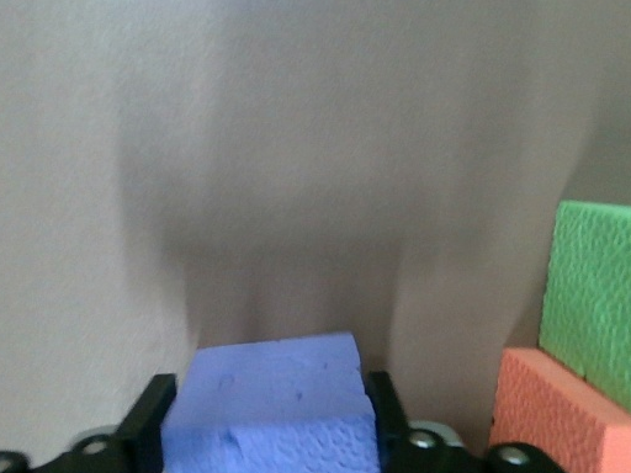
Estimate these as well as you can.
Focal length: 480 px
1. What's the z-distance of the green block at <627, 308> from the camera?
6.0 inches.
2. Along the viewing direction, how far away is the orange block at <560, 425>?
6.3 inches.
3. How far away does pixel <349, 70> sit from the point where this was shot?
6.6 inches.
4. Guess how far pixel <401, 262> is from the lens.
7.2 inches.
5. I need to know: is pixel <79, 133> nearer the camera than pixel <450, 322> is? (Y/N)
Y.
